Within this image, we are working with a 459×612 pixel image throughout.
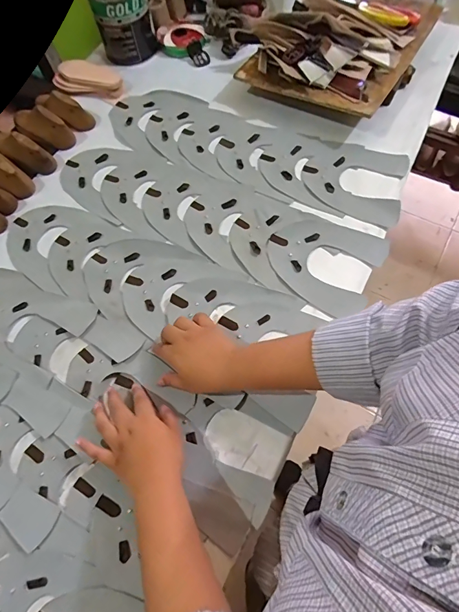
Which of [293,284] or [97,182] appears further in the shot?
[97,182]

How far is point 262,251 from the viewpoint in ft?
1.848

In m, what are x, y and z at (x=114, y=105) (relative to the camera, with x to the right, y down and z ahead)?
(-0.220, -0.384, 0.711)

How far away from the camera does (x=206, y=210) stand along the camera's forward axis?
1.979ft

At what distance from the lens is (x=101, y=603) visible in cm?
38.9

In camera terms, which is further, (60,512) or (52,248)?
(52,248)

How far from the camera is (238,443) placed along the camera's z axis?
0.454 metres

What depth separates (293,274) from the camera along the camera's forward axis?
542 mm

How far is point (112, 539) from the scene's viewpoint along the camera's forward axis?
1.359 feet

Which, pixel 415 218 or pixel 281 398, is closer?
pixel 281 398

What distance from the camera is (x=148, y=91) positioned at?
29.10 inches

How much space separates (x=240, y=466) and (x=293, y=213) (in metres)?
0.377

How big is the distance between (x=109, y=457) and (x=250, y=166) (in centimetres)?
49.5

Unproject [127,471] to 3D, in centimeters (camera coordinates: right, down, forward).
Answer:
(-10.6, 17.2, 38.5)

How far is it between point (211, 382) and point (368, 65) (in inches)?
23.09

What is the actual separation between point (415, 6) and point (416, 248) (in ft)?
2.785

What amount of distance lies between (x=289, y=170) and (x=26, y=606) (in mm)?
674

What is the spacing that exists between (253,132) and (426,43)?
42.0 centimetres

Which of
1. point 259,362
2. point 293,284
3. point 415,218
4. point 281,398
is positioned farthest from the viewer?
point 415,218

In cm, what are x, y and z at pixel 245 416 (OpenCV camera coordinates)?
(2.1, 13.8, 46.3)

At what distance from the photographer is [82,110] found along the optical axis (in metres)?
0.671

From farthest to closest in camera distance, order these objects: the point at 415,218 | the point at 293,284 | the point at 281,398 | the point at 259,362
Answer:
the point at 415,218, the point at 293,284, the point at 281,398, the point at 259,362

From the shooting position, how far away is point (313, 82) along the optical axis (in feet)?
2.017
